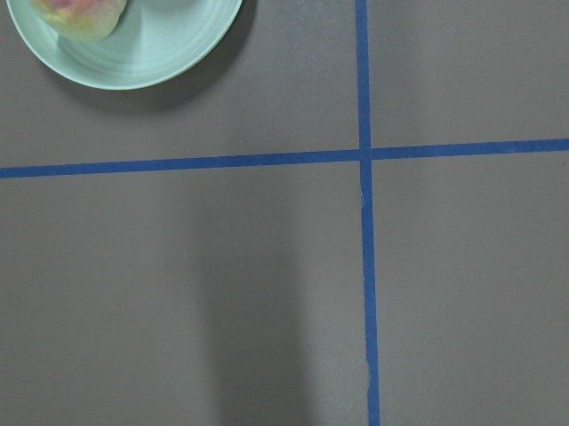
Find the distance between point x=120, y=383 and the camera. Maybe 15.4 in.
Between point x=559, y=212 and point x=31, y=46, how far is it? I'd say 19.0 in.
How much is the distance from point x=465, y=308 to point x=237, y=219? roughly 8.5 in
